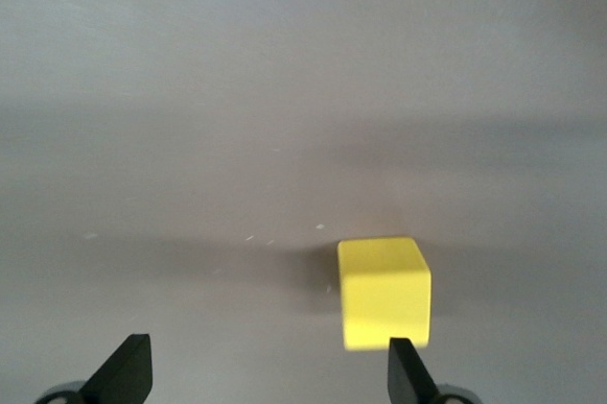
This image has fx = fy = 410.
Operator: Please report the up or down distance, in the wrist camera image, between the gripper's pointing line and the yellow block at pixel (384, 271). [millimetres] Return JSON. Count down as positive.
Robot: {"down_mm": -17}
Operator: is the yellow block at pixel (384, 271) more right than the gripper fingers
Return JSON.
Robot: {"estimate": true}
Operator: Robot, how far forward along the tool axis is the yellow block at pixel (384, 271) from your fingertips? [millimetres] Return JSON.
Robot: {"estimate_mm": 47}
